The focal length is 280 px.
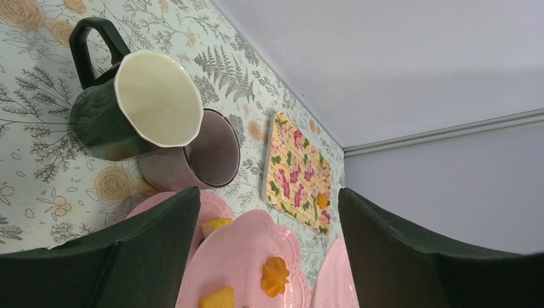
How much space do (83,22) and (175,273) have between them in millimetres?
207

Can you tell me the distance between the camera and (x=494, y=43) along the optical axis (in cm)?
57.4

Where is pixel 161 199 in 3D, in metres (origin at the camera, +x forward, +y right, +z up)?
(0.308, -0.125, -0.047)

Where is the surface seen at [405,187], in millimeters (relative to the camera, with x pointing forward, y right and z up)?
(879, 424, -98)

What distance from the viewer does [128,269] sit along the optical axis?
7.5 centimetres

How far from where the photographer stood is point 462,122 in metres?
0.840

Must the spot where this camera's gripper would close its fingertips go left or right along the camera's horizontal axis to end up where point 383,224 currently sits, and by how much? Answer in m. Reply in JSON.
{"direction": "right", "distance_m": 0.039}

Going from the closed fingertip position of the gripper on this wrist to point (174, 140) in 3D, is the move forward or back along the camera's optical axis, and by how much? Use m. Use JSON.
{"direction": "forward", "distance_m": 0.089}

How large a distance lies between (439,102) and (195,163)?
70.3cm

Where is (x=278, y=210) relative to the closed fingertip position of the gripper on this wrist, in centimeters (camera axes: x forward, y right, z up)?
(40.2, 1.2, -8.9)

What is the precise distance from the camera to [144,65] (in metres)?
0.231

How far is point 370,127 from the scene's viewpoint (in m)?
0.883

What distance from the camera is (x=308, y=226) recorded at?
2.116 ft

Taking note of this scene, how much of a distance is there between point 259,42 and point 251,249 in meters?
0.467

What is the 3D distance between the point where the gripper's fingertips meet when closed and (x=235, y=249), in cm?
13.9

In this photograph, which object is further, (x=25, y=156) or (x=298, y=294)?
(x=298, y=294)

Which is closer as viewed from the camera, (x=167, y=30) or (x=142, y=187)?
(x=142, y=187)

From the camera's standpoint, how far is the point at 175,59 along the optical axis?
39.7 centimetres

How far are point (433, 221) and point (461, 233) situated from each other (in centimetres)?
7.3

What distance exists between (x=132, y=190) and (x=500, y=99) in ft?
2.942

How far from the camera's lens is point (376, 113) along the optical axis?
2.672 feet

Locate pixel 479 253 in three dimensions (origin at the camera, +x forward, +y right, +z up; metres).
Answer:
(0.064, 0.048, -0.023)

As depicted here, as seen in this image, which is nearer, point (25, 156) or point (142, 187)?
point (25, 156)

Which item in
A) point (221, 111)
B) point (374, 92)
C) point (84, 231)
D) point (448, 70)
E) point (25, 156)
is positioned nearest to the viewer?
point (25, 156)

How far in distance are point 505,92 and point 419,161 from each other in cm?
28.9

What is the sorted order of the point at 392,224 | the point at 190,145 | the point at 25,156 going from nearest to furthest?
1. the point at 392,224
2. the point at 25,156
3. the point at 190,145

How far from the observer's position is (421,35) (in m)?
0.562
